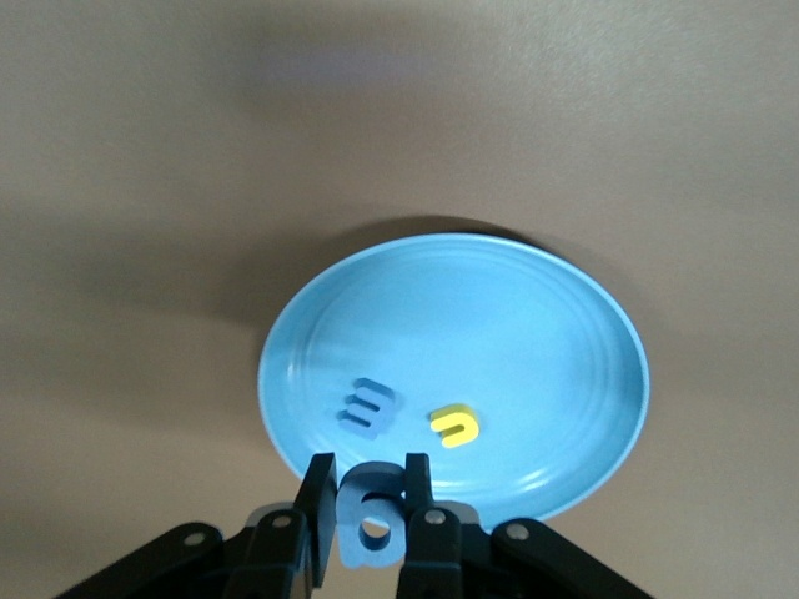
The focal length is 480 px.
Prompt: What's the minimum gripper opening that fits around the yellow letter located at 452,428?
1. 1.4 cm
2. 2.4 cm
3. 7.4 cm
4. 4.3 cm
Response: 2

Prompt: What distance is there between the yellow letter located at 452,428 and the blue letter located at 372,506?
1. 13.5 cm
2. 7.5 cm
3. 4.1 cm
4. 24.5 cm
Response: 1

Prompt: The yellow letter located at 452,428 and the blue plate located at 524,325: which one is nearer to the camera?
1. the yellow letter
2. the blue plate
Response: 2

